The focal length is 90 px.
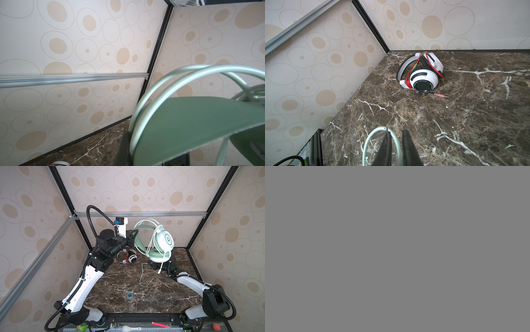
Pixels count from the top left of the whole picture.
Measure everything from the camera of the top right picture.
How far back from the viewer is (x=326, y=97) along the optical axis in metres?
0.608

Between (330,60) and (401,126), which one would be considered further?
(330,60)

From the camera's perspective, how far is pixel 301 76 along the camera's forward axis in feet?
1.686

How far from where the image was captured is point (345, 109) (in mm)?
586

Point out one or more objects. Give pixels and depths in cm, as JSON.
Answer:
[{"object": "white-and-black headphones", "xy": [422, 77], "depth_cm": 30.0}]

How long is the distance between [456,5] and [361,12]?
1.845 feet

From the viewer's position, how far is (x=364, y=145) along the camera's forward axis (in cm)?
36.0

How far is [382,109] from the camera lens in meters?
0.427

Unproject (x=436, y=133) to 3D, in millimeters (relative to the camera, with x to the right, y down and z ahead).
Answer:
(111, 139, 266)

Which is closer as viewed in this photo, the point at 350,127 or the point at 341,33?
the point at 350,127

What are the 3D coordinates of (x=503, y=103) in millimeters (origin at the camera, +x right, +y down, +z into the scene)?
(264, 51, 231)

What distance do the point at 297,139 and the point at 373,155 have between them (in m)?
0.572

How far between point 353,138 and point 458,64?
0.534 metres

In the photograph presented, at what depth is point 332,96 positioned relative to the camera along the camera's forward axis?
628mm

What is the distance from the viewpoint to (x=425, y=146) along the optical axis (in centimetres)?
26.2

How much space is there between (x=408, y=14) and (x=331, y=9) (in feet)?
1.488

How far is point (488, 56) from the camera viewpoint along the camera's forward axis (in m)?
0.321

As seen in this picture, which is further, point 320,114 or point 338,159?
point 320,114
